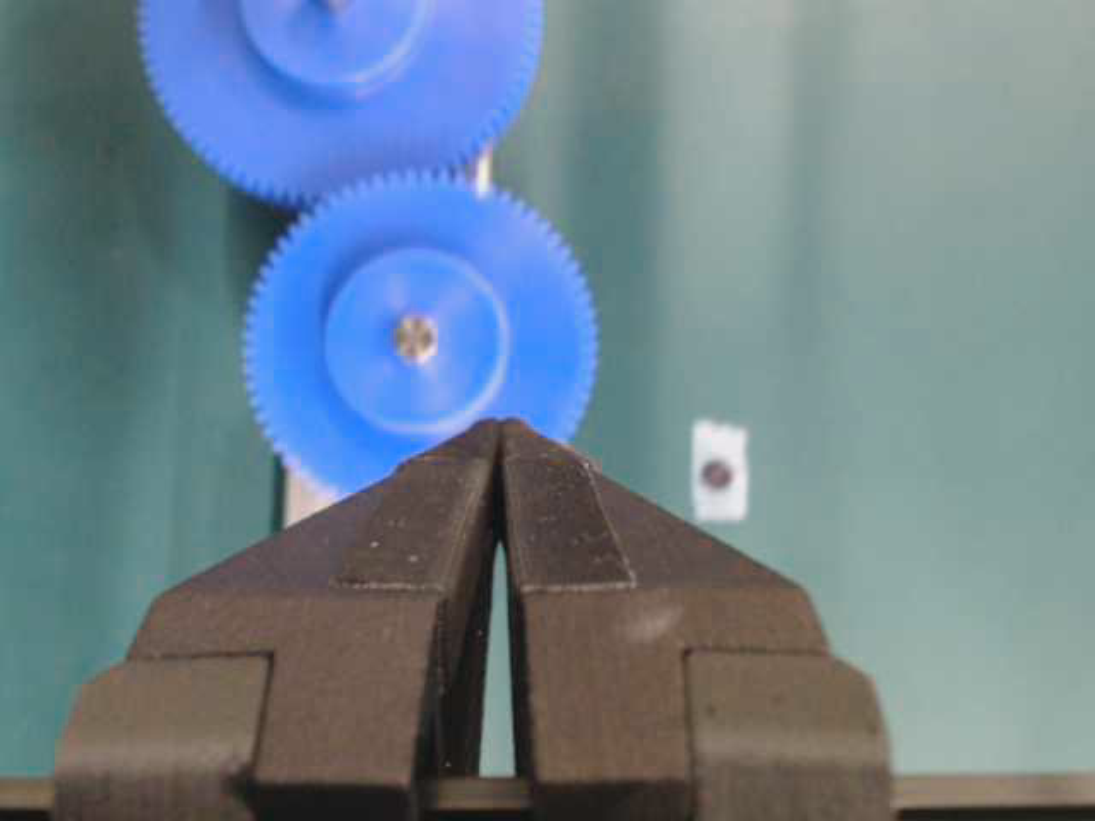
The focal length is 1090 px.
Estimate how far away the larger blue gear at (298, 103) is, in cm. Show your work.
Actual span ≈ 10.7 cm
Edge pixels: (161, 103), (522, 103)
Span in pixels = 522 - 161 = 361 px
Depth = focal length · actual span / span in pixels = 1090 · 10.7 / 361 = 32.3 cm
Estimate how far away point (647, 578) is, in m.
0.099
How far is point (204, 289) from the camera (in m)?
0.371
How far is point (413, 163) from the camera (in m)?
0.318
